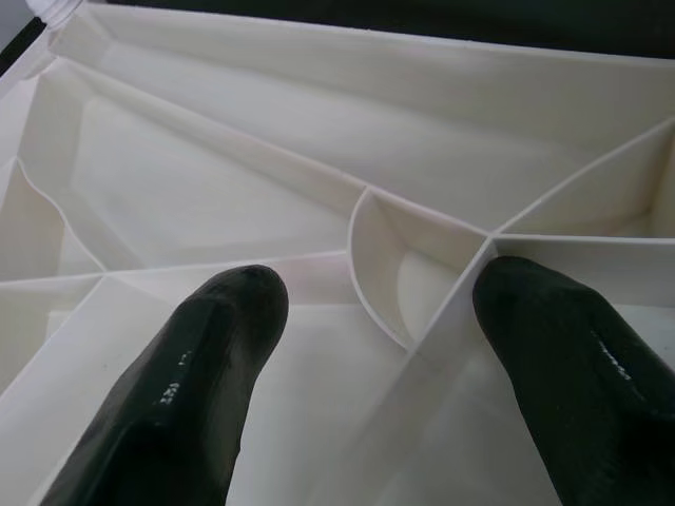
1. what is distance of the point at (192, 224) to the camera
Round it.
0.18 m
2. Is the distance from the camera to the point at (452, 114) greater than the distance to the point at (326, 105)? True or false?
false
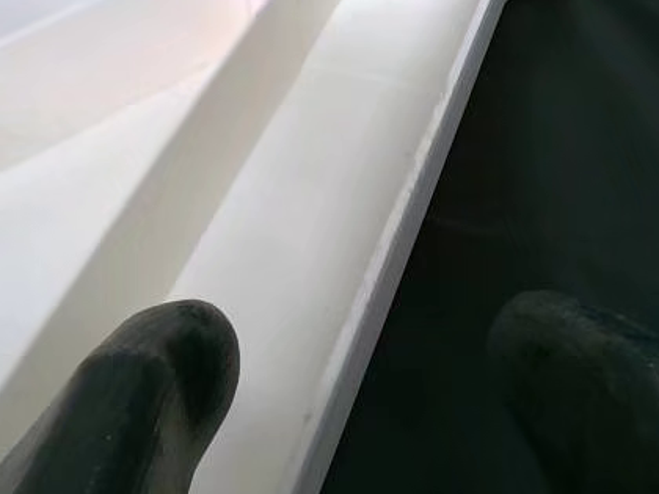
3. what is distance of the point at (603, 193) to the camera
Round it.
0.20 m
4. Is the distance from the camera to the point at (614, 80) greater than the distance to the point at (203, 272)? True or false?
true
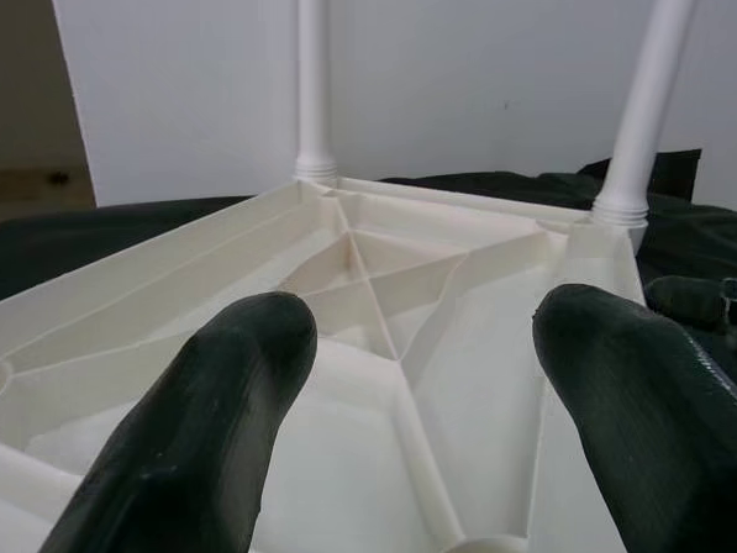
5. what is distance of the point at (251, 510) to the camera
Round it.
0.07 m
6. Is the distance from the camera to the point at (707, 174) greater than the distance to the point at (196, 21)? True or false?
true
